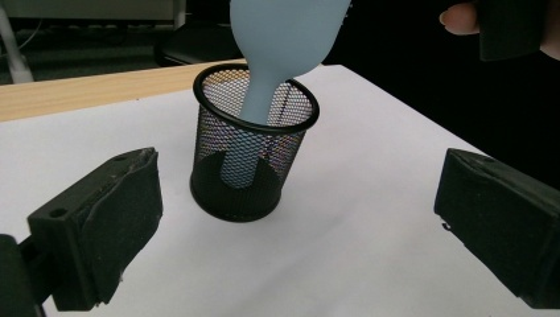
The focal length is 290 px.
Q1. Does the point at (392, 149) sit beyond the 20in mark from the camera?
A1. No

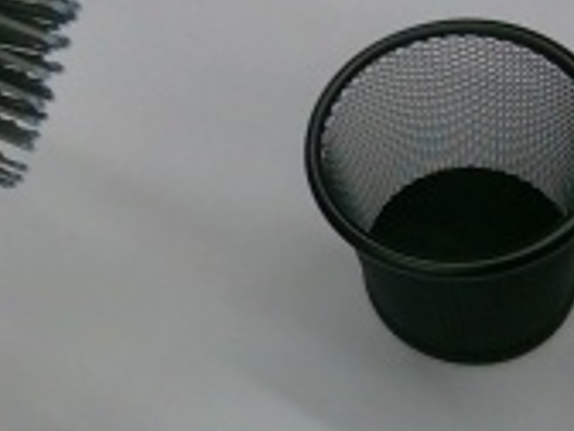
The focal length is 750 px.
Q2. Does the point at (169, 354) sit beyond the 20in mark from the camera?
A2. No

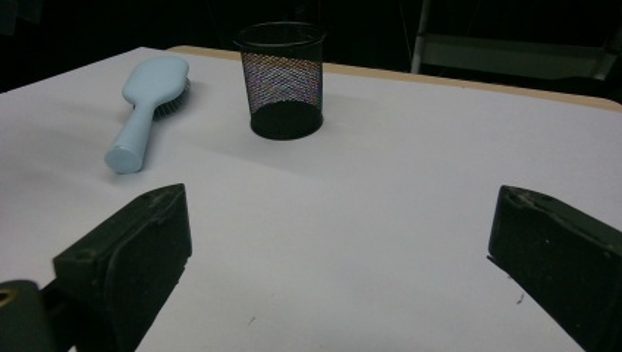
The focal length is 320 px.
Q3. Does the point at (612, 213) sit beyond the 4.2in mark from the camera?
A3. Yes

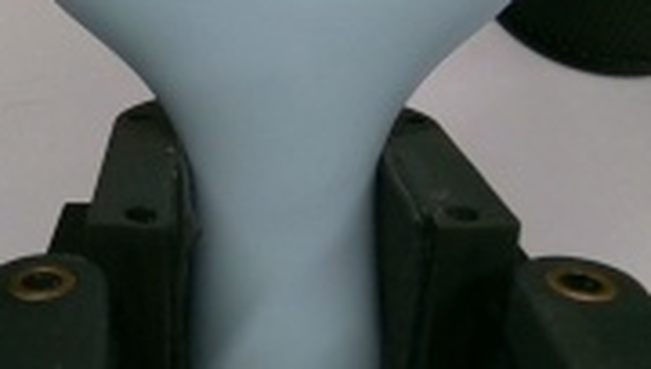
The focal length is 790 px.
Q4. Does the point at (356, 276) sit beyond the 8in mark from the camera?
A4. No

